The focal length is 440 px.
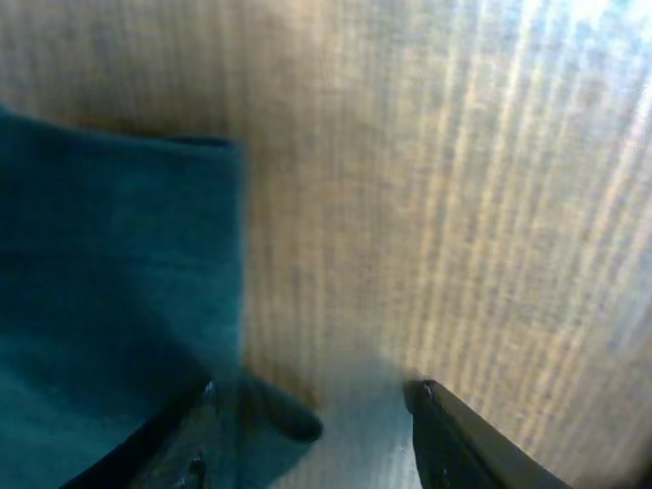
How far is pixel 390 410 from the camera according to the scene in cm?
9.9

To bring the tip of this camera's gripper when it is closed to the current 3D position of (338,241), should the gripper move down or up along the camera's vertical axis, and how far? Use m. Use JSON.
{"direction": "up", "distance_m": 0.035}

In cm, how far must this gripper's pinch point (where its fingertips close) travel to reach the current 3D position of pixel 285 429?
1.4

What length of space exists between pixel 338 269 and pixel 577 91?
47 mm

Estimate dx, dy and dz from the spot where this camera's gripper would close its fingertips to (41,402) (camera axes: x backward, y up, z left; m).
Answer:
(-0.007, -0.003, 0.065)

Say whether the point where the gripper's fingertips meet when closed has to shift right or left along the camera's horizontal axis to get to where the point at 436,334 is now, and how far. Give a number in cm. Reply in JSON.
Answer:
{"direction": "right", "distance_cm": 2.4}

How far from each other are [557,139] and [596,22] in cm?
1.6

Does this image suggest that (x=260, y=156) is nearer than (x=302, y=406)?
Yes

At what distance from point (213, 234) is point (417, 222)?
3.6cm

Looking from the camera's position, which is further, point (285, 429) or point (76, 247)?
point (285, 429)

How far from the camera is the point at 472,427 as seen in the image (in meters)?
0.072

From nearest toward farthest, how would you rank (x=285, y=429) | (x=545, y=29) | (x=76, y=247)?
1. (x=545, y=29)
2. (x=76, y=247)
3. (x=285, y=429)

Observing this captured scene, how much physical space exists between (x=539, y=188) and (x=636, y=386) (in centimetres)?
5.0

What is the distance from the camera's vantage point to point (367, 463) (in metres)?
0.109

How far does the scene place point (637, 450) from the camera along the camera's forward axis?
0.099 metres

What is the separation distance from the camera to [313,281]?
0.084 m

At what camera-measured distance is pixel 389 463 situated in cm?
10.8

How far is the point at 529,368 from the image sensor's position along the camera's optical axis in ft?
0.295

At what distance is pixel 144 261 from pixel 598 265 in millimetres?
82

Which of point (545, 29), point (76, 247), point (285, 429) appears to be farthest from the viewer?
point (285, 429)

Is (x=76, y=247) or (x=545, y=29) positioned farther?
(x=76, y=247)

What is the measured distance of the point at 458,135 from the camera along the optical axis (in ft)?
0.226

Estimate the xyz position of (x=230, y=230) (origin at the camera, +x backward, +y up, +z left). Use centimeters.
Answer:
(-7.9, 0.3, 1.7)

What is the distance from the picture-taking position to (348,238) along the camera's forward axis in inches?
3.11

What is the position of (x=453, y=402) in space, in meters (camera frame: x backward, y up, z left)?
(-0.082, -0.029, -0.023)

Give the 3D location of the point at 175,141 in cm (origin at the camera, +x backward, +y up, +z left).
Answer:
(-7.2, 1.7, 2.5)
